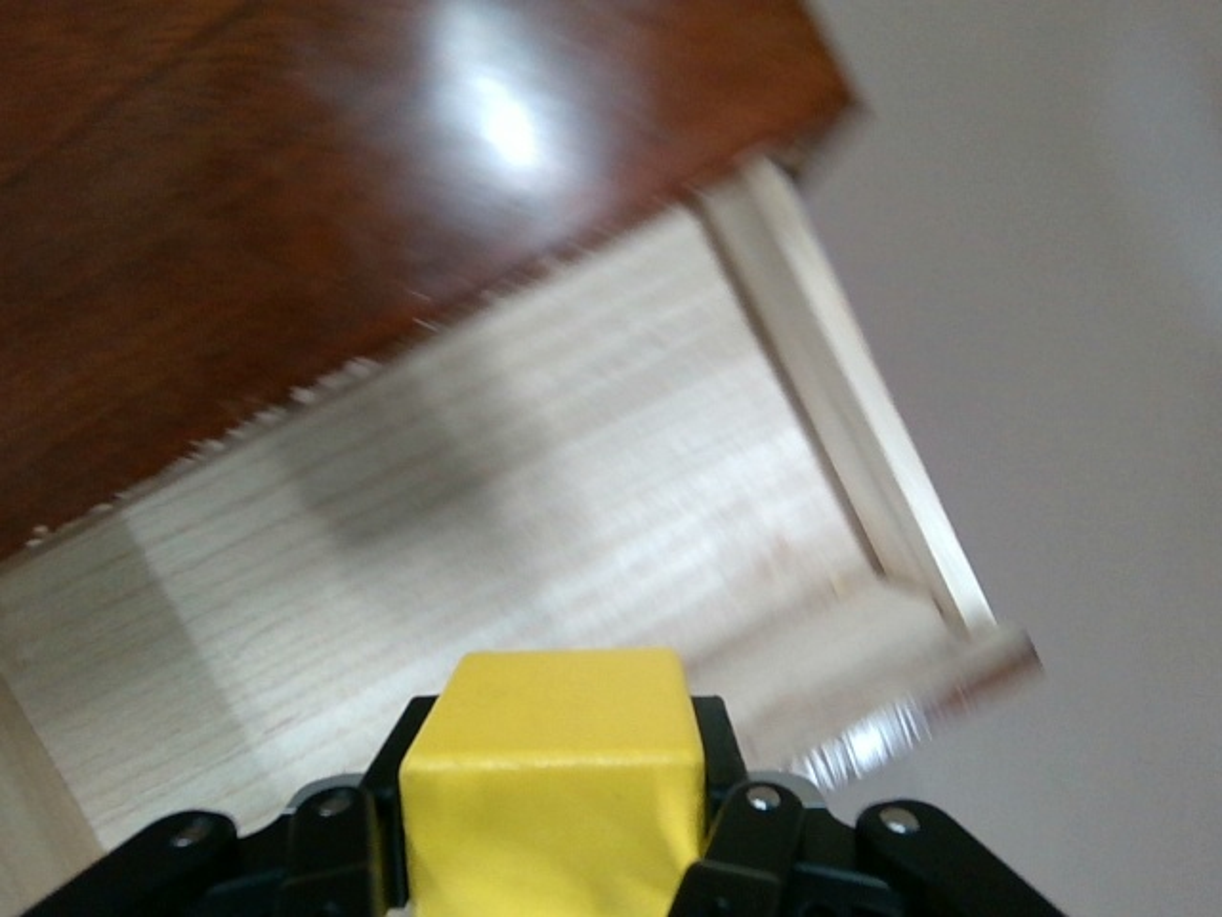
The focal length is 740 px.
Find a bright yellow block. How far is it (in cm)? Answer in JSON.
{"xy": [554, 772], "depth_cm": 11.6}
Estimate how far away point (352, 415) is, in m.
0.26
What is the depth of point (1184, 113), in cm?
40.4
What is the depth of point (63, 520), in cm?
17.6
